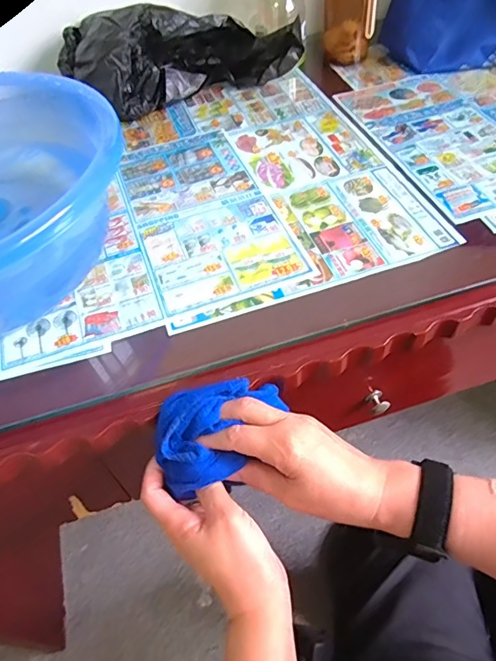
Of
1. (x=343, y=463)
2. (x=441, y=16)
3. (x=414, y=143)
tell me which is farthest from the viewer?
(x=441, y=16)

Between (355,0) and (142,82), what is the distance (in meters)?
0.31

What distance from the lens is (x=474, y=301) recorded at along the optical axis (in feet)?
1.36

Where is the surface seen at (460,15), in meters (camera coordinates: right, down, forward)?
(0.280, -0.414, 0.620)

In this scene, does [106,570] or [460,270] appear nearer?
[460,270]

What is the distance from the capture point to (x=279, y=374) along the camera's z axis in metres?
0.39

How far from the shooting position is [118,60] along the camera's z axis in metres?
0.59

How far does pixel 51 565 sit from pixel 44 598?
5.9cm

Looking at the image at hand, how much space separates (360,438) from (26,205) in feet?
2.95

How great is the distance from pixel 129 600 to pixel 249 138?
0.95m

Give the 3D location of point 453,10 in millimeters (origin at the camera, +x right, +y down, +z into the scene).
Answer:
(271, -422, 620)

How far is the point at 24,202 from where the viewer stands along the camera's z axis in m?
0.49

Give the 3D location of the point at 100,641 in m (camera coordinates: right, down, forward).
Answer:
(-0.293, 0.619, 0.948)

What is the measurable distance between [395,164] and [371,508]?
0.39 m

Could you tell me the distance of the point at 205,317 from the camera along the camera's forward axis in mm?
420

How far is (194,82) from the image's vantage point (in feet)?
2.18

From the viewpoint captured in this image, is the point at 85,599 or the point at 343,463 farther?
the point at 85,599

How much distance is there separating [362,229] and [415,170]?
0.12 meters

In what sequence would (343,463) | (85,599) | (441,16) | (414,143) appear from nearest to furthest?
(343,463), (414,143), (441,16), (85,599)

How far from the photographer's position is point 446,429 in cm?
111.4

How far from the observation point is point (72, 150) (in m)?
0.51

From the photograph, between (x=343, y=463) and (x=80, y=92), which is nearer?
(x=343, y=463)

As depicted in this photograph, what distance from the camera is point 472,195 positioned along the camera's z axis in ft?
1.61
